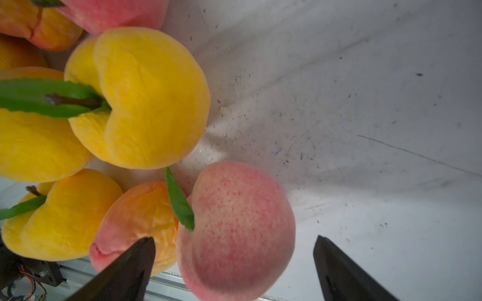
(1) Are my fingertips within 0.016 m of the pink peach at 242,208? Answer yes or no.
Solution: No
